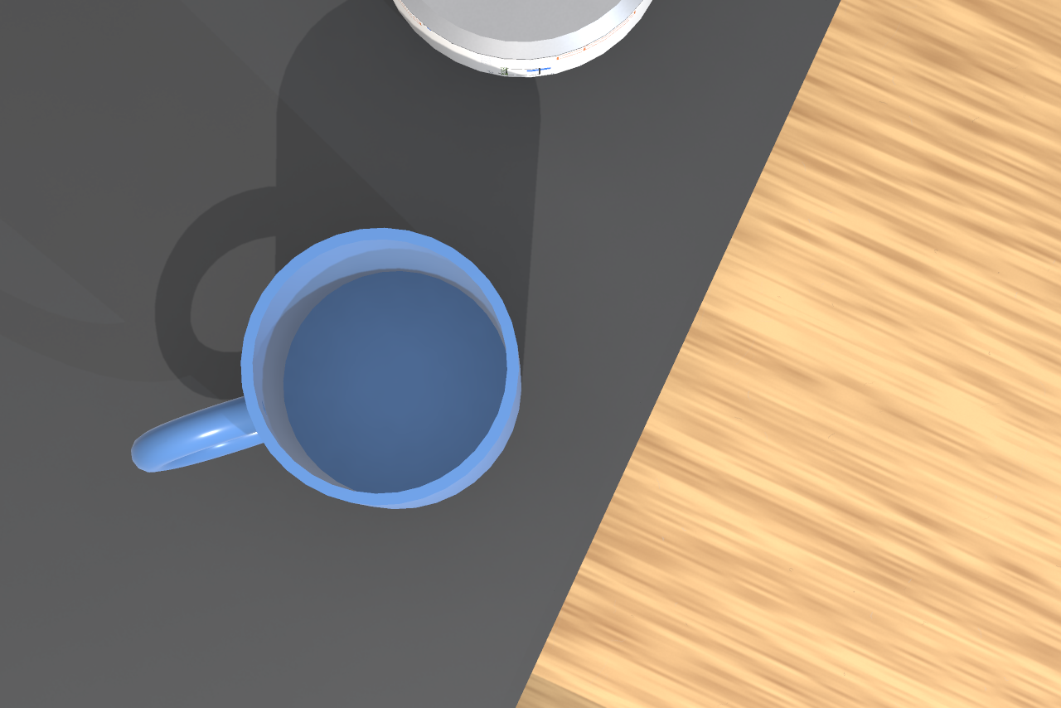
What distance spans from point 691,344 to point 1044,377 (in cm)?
16.5

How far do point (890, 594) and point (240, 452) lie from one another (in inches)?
19.88

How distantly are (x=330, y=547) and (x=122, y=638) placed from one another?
0.212ft

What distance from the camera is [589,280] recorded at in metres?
0.706

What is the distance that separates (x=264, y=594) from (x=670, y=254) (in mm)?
152

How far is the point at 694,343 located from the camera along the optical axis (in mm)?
1143

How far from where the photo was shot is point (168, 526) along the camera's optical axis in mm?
701

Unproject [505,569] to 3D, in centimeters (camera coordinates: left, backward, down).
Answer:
(0.7, -70.0, 6.2)

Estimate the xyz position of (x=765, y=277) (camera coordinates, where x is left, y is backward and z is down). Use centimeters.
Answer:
(-11.0, -114.5, -3.6)

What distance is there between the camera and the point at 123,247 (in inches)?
27.85

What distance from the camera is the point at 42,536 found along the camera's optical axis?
701 mm

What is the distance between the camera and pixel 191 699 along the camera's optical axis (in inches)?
27.46

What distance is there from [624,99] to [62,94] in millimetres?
163

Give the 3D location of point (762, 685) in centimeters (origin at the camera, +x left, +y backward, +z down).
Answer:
(-10.7, -113.1, 15.3)

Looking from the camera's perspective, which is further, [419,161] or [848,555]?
[848,555]

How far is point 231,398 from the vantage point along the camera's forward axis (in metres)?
0.704

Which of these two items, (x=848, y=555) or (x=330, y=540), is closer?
(x=330, y=540)

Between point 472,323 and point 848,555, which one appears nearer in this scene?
point 472,323

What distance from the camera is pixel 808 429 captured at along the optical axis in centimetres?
113.9

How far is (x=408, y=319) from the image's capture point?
2.301ft

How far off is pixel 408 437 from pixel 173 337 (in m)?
0.074
